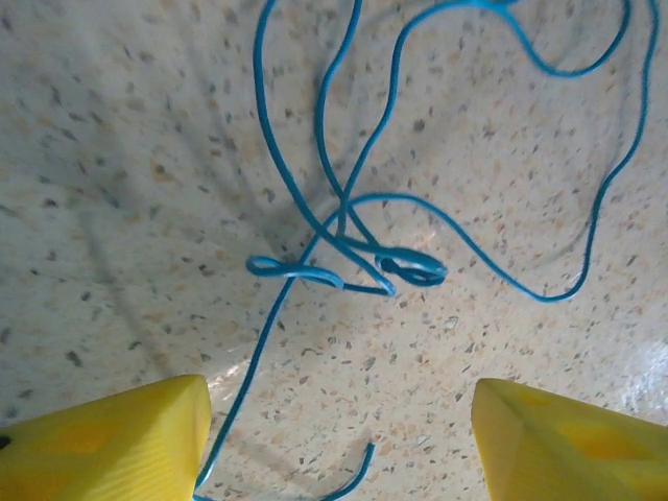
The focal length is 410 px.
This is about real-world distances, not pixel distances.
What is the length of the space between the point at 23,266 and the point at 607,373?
0.201 metres

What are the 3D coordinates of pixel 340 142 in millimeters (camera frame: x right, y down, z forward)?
(2, -28, 105)

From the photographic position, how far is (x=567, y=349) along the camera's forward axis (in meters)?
0.153

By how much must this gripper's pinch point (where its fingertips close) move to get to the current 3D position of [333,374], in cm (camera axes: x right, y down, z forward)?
(-0.1, 0.2, 2.5)

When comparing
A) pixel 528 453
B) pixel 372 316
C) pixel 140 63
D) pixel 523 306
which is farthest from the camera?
pixel 523 306

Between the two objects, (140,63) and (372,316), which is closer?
(140,63)

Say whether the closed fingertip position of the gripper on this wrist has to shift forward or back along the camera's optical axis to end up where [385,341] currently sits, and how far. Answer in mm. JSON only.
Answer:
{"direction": "forward", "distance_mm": 29}

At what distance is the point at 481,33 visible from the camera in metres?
0.113

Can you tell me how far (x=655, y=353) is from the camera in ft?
0.572

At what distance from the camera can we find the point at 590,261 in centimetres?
14.7

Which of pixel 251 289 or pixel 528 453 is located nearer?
pixel 528 453

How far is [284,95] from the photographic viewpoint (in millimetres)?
97

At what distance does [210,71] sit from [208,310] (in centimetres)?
5.6

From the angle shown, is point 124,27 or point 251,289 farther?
point 251,289

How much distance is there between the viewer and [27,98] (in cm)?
8.0

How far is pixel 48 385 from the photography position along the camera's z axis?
9.2 centimetres

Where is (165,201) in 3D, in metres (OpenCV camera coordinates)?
(-0.039, -0.011, 0.093)

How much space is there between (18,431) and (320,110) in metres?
0.088

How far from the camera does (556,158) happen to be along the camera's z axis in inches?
5.18

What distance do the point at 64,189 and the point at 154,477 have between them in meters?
0.060

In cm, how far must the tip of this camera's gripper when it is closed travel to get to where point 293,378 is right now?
2.4

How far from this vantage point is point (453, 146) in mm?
117

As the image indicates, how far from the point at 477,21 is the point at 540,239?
7.1 cm

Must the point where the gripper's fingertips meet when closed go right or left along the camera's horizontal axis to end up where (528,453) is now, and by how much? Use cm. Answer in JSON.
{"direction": "right", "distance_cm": 2.9}

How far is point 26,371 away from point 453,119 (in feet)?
0.406

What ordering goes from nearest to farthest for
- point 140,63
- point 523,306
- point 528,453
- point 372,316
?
point 528,453 → point 140,63 → point 372,316 → point 523,306

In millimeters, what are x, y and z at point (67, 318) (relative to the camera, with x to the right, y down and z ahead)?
(-60, 15, 90)
